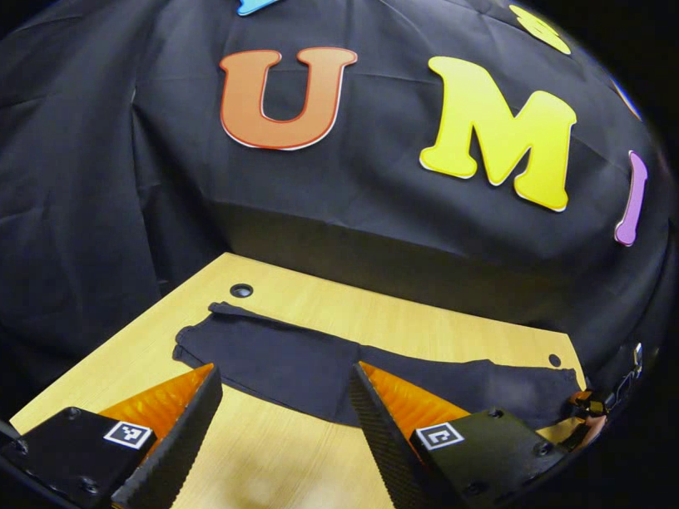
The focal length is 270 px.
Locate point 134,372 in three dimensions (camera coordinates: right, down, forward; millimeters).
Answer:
(-312, 212, 286)

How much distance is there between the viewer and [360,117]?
47.4 centimetres

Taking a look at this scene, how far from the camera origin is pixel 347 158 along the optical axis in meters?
0.51

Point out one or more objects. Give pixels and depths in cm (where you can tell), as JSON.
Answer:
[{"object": "jeans", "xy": [338, 372], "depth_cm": 39.7}, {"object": "wooden worktop", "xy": [278, 467]}]

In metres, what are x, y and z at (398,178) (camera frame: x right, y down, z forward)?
(0.123, -0.171, 0.507)

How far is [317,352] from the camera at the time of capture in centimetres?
42.6

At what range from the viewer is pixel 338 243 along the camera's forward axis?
596 mm

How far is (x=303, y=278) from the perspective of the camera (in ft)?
2.19

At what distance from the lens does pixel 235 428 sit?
0.26 metres

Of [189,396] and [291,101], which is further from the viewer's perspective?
[291,101]

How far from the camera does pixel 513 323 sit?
1.989 ft

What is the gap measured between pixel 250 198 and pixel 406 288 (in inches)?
17.34

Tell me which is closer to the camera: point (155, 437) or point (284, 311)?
point (155, 437)

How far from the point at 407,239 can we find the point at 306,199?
23.6 centimetres

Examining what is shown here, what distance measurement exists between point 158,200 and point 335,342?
65.1 cm

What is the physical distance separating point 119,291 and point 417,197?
86.0 cm

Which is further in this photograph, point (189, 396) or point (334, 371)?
point (334, 371)

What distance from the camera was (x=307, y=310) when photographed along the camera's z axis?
0.55 m
